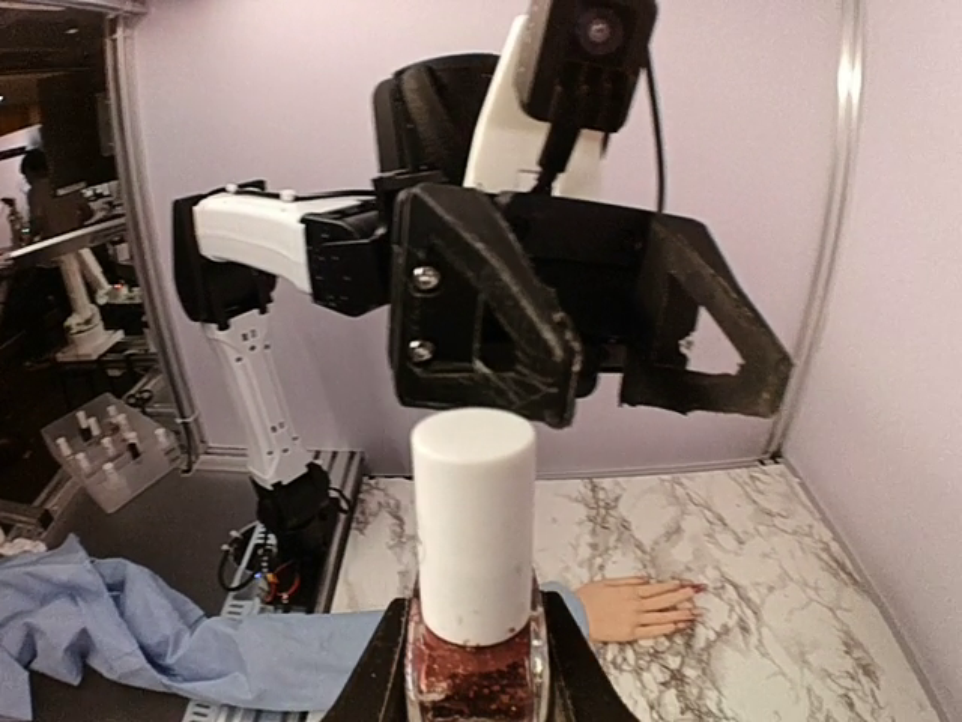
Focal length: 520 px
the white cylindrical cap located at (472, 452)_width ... 1.5 centimetres.
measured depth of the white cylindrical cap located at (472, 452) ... 5.9 centimetres.
